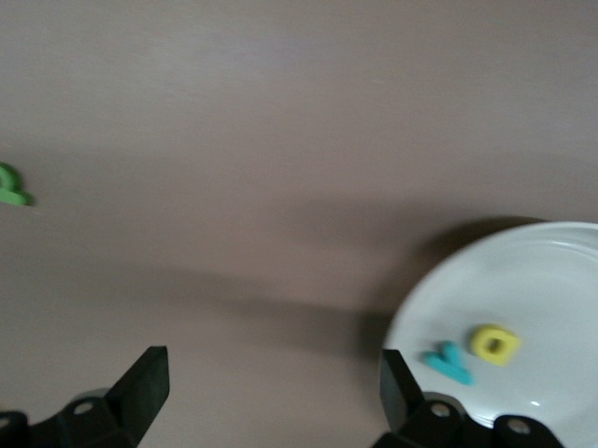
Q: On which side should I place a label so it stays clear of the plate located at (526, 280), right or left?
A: Left.
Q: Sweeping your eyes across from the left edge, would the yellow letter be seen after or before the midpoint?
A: After.
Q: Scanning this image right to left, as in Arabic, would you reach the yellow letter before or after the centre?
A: Before.
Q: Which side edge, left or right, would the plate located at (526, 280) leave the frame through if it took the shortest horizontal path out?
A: Right.
